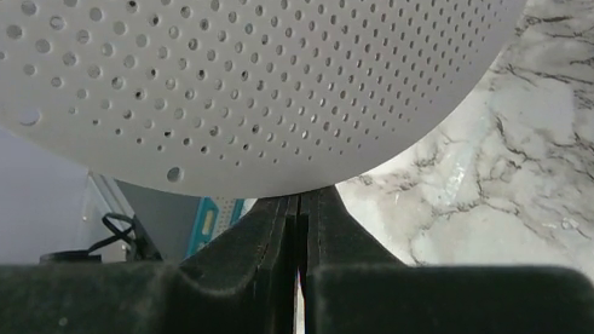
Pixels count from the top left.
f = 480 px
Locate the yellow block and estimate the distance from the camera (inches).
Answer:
Can't see any yellow block
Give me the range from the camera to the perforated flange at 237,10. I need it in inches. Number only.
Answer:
3.7
